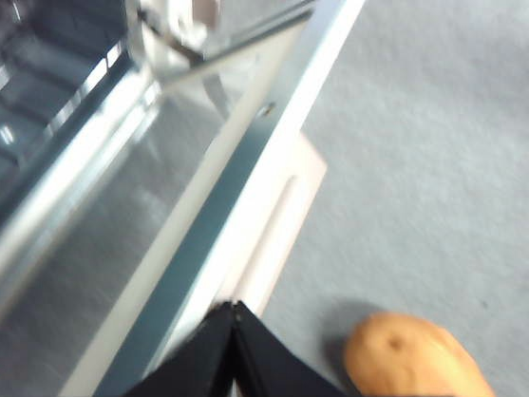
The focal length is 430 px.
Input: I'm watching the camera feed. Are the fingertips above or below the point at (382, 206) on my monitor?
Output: below
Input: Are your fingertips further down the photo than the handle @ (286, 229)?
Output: yes
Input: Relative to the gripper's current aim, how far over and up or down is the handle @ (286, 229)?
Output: 1.8 centimetres to the right, 1.6 centimetres up
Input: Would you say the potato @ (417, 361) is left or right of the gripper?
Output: right
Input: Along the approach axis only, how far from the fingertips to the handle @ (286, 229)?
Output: 4.0 centimetres
